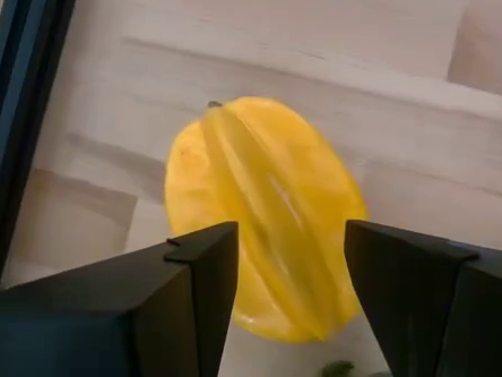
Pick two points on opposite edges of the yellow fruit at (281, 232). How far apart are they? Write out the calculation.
Physical size ~ 9.2 cm
Endpoints: (201, 118), (345, 322)
Apparent size = sqrt((345 - 201)**2 + (322 - 118)**2) = 250 px
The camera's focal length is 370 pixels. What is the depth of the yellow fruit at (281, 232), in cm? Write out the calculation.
Distance from the camera = focal length * physical size / apparent size = 370 * 9.2 / 250 = 13.6 cm
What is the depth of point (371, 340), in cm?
16.9
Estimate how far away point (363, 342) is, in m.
0.169
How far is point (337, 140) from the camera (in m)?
0.164
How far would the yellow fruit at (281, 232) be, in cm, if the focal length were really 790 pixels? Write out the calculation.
Distance from the camera = focal length * physical size / apparent size = 790 * 9.2 / 250 = 29.1 cm
